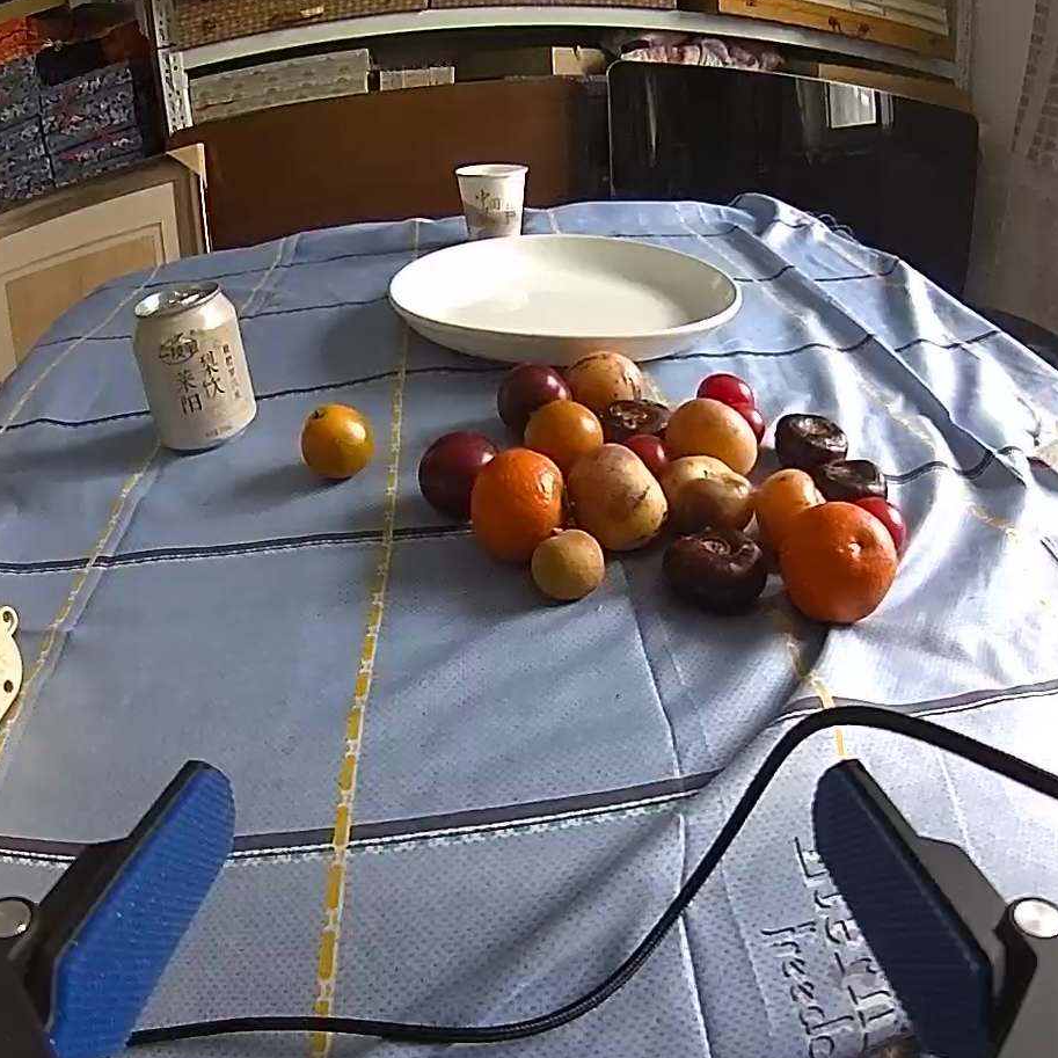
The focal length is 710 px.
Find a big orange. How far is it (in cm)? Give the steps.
Position in the image: (516, 505)
Opposite edges: (516, 447), (516, 561)
Size in the image = 561 − 447 = 114 px
Physical size ≈ 4.7 cm
Distance from the camera = focal length × physical size / size in the image = 710 × 4.7 / 114 = 29.3 cm
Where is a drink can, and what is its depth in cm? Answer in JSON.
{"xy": [187, 338], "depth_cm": 34.5}
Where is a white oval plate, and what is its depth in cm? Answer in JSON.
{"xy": [554, 301], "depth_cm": 53.5}
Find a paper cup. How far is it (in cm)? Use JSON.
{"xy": [489, 187], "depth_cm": 63.1}
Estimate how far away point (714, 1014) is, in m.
0.138
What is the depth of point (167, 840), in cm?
8.4
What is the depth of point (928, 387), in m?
0.416
